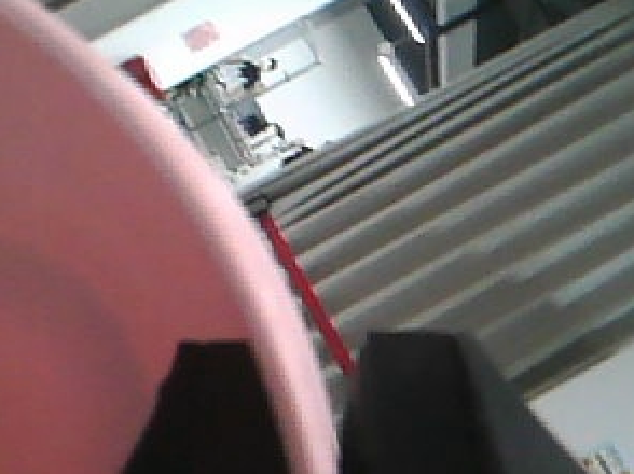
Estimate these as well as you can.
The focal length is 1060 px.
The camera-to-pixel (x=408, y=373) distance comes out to 0.11 m.
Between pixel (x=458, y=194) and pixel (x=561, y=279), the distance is 0.48 m.
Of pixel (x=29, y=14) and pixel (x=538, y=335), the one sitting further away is pixel (x=538, y=335).
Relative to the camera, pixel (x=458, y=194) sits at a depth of 3.88 m.
